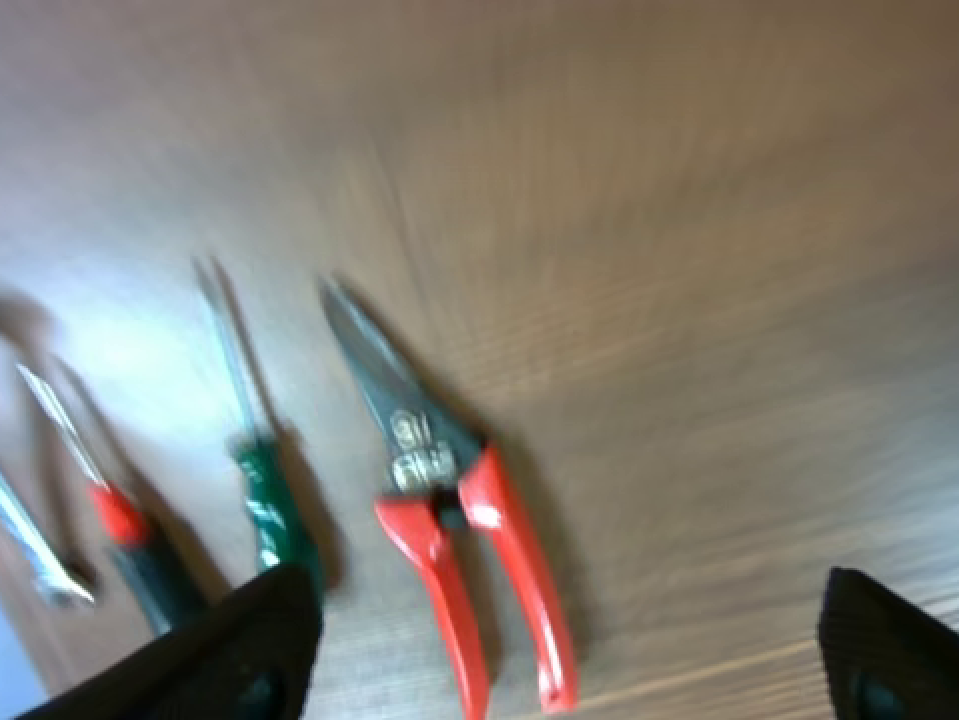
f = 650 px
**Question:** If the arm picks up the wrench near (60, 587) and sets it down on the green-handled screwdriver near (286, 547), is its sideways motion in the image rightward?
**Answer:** Yes.

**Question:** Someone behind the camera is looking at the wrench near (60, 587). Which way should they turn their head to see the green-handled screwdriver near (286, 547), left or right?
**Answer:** Right.

